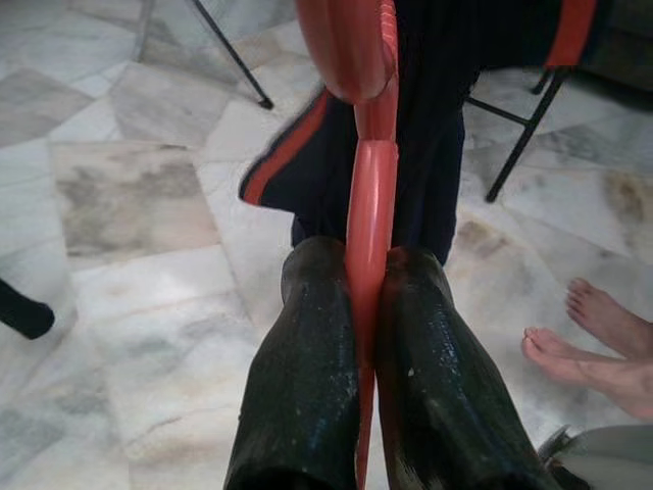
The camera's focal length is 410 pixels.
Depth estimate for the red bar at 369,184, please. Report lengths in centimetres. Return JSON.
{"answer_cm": 8.6}
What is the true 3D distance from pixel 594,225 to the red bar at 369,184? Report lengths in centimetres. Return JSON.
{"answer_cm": 102.7}
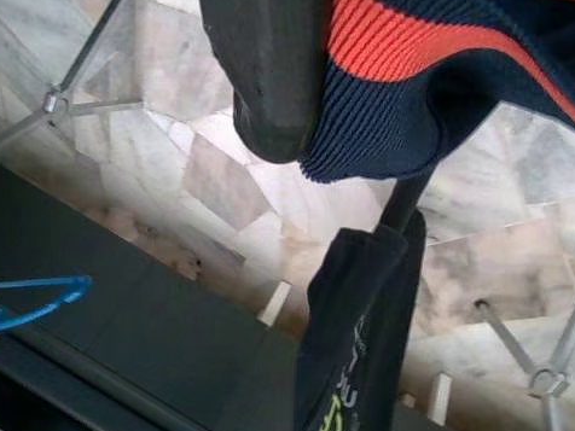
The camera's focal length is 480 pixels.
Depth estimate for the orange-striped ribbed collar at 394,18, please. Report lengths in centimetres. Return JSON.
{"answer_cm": 5.8}
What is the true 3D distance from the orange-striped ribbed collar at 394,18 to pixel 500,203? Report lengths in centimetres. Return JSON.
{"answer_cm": 100.9}
